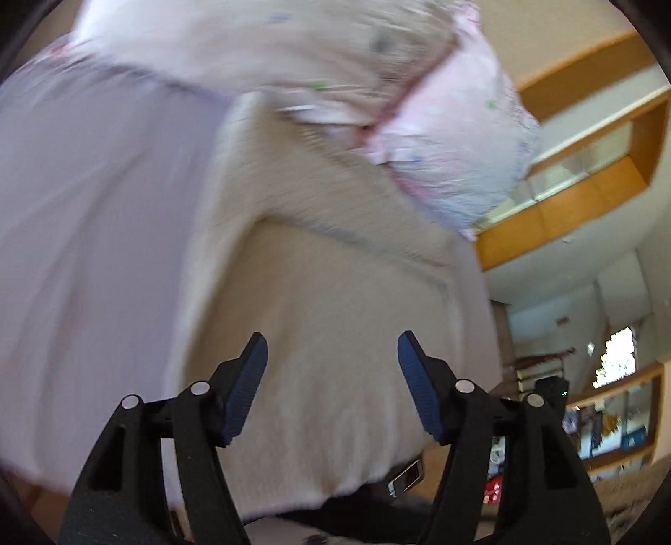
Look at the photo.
Need to know the nearer one: pixel column 550, row 304 or pixel column 492, row 348. Answer in a sentence. It looks like pixel column 492, row 348 is nearer.
Need to know the nearer one: pixel column 264, row 389 or pixel column 205, row 112. Answer in a sentence. It looks like pixel column 264, row 389 is nearer.
Need to know the nearer one: pixel column 129, row 194 or pixel column 269, row 228. Answer in a sentence. It looks like pixel column 129, row 194 is nearer.
For this image, determine the depth of pixel column 230, row 251. Answer in a sentence. That's 208 mm.
Using depth, how far is pixel column 269, row 228 from pixel column 264, row 389? Tell me briefly. Roughly 147 mm in a straight line.
